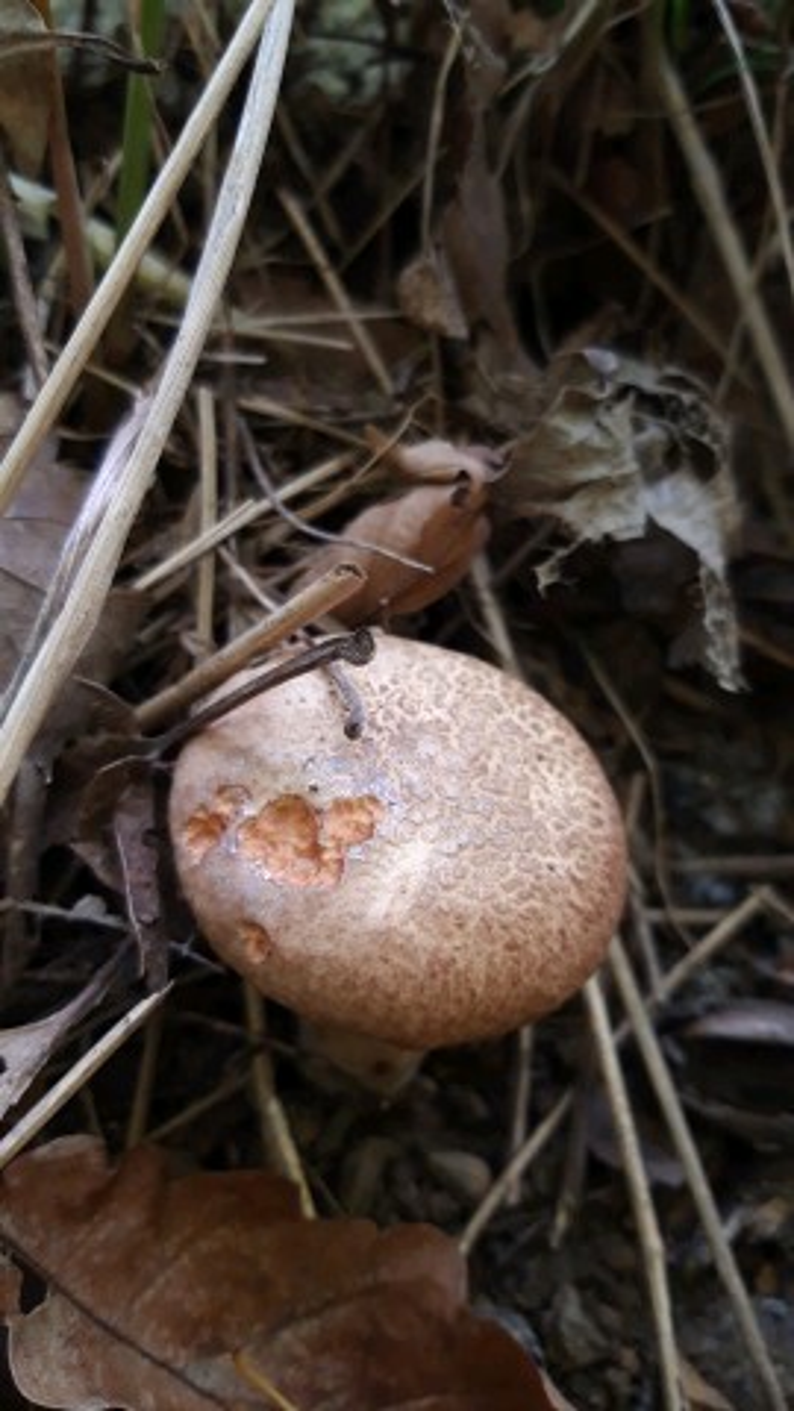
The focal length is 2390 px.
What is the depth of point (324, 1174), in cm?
29.8
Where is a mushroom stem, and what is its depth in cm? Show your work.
Pixel: (363, 1056)
Opposite edges: (301, 1033), (413, 1077)
Size in pixels = √((413 − 301)² + (1077 − 1033)²) = 120 px
Physical size ≈ 1.5 cm
Depth = focal length × physical size ÷ size in pixels = 2390 × 1.5 ÷ 120 = 29.9 cm
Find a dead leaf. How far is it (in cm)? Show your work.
Pixel: (633, 477)
Opposite edges: (557, 365), (739, 686)
Size in pixels = √((739 − 557)² + (686 − 365)²) = 369 px
Physical size ≈ 4.9 cm
Depth = focal length × physical size ÷ size in pixels = 2390 × 4.9 ÷ 369 = 31.7 cm
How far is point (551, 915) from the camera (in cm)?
26.8
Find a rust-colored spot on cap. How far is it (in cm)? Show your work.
Pixel: (307, 839)
Opposite edges: (242, 851), (377, 821)
Size in pixels = √((377 − 242)² + (851 − 821)²) = 138 px
Physical size ≈ 1.5 cm
Depth = focal length × physical size ÷ size in pixels = 2390 × 1.5 ÷ 138 = 26.0 cm
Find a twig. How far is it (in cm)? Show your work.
Pixel: (207, 515)
Opposite edges: (204, 654), (207, 389)
Size in pixels = √((207 − 204)² + (654 − 389)²) = 265 px
Physical size ≈ 3.4 cm
Depth = focal length × physical size ÷ size in pixels = 2390 × 3.4 ÷ 265 = 30.7 cm
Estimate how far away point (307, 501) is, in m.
0.320
